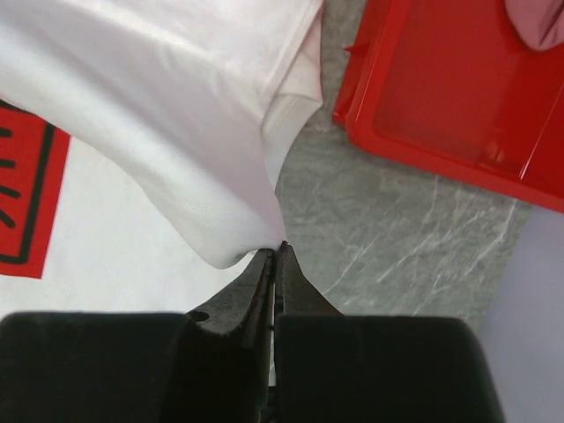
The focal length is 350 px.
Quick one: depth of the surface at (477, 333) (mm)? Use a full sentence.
The range from the camera to the surface at (477, 333) is 471 mm.
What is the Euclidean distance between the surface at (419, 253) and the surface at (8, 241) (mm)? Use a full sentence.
The distance of the surface at (419, 253) from the surface at (8, 241) is about 384 mm.
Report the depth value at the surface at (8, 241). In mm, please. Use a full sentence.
The surface at (8, 241) appears at a camera distance of 258 mm.
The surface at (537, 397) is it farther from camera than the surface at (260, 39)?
Yes.
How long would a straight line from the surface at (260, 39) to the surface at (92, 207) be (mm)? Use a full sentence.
The segment joining the surface at (260, 39) and the surface at (92, 207) has a length of 184 mm.
